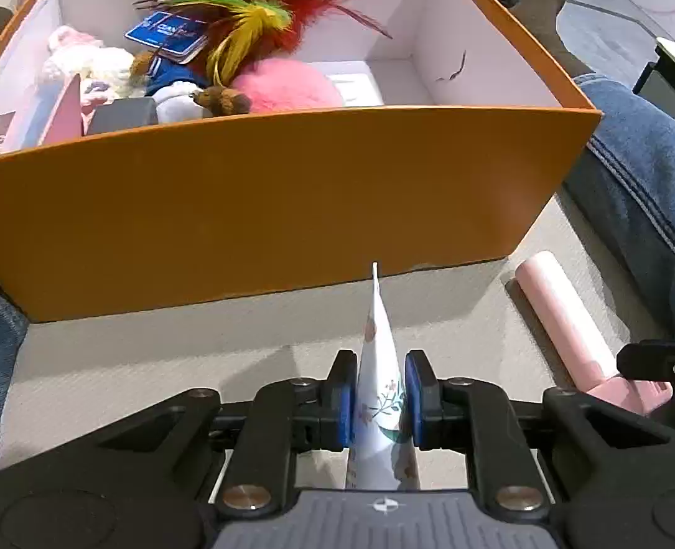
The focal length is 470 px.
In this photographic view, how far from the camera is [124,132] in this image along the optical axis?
139 mm

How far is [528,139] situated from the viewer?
185mm

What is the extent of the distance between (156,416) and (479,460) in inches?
2.41

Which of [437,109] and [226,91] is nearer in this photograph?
[437,109]

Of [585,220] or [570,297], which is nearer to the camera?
[570,297]

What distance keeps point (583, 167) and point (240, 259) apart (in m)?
0.258

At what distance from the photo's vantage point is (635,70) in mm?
1421

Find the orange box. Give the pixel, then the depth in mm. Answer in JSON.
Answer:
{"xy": [258, 203], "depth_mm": 184}

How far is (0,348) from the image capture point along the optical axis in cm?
19.4

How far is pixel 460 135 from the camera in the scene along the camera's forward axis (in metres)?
0.176

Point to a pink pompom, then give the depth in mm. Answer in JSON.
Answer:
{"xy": [285, 84], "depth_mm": 253}

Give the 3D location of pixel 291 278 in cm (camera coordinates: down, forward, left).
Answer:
(0.2, 23.8, 2.3)

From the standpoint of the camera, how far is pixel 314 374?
22.8 cm

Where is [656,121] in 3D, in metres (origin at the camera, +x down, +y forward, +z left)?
(-0.115, 0.277, -0.237)

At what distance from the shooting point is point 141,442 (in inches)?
3.14

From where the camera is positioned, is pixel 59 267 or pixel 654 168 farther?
pixel 654 168

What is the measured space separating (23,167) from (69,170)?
0.062 ft

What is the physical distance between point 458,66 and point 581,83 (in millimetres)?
134

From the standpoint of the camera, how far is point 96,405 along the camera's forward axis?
0.675 ft

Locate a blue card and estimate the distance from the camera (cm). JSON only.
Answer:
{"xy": [167, 35], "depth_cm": 25.8}

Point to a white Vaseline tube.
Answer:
[379,370]
